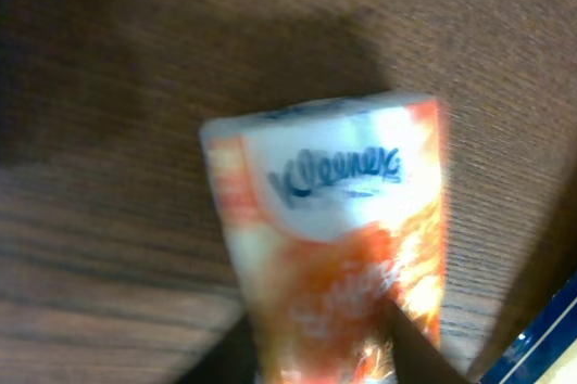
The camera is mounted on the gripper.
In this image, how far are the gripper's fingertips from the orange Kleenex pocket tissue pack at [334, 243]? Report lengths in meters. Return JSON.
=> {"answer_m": 0.030}
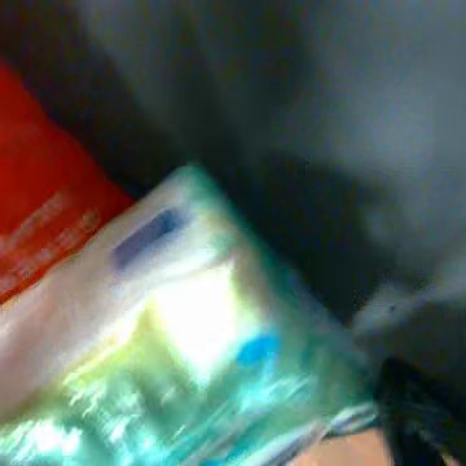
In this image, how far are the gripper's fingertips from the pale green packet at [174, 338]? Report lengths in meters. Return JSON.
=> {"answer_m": 0.029}
